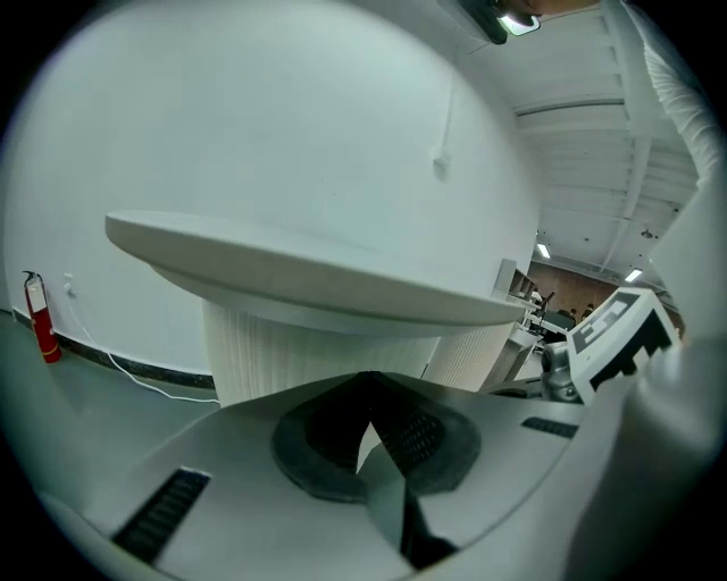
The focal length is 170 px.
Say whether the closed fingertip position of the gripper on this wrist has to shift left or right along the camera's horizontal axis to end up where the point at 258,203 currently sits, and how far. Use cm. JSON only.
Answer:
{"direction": "left", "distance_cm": 36.1}

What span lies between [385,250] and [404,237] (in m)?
0.116

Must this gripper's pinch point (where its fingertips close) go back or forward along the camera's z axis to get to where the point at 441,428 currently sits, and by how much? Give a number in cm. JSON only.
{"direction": "back", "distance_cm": 5.9}

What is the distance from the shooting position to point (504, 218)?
3.537 ft

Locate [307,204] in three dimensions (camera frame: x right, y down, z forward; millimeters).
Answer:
(-201, -302, 552)

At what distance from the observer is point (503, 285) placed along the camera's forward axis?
1.182m

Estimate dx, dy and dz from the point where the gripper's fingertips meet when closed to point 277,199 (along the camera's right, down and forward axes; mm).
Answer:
(-301, -363, 395)

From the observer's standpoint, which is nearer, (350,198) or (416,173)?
(350,198)

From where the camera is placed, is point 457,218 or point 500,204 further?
point 500,204

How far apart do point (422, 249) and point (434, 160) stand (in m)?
0.455

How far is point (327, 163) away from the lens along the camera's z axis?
0.530m

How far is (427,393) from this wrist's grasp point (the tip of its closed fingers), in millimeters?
43

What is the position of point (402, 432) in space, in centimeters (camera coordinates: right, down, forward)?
(2.0, 7.3, 7.1)

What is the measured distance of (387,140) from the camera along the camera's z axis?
57.8 cm

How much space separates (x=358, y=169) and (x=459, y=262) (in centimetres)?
78.1

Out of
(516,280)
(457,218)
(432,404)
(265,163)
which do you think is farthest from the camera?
(516,280)

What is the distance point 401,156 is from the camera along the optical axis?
24.53 inches

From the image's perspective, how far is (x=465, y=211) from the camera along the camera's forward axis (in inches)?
34.23

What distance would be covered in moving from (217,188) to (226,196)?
0.044 metres

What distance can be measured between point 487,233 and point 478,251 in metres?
0.165

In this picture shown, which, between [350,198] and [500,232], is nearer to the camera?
[350,198]

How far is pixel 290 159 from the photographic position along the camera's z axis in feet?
1.557

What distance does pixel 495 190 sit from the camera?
94.2 cm

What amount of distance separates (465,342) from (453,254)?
0.526 metres

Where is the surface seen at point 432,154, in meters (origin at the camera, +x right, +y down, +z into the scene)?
(0.332, -0.663, 0.676)

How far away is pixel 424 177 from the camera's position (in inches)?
27.53

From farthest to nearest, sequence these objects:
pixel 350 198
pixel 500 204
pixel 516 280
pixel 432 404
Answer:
1. pixel 516 280
2. pixel 500 204
3. pixel 350 198
4. pixel 432 404
